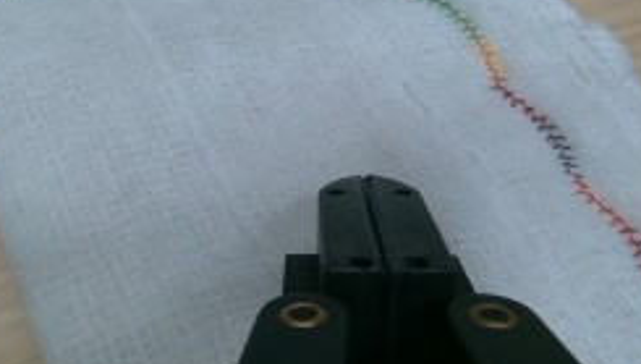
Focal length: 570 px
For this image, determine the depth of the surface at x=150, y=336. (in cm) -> I'd estimate 11.0 cm.
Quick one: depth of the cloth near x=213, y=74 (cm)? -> Maybe 13.7 cm.
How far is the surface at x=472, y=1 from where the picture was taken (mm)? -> Roughly 147 mm from the viewpoint.
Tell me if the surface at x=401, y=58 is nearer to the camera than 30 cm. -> Yes
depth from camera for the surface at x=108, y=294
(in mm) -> About 114 mm from the camera.
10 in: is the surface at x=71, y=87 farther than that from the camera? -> No
